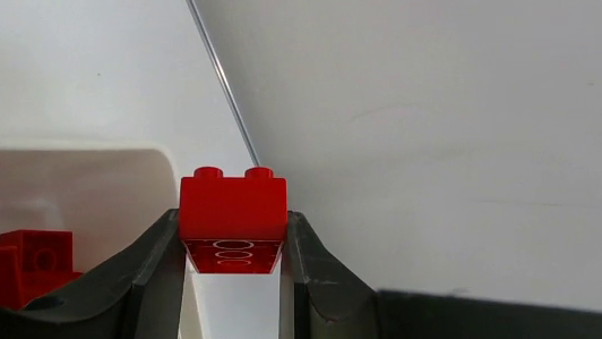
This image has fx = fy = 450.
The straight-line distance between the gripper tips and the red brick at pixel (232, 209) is 2.0 centimeters.
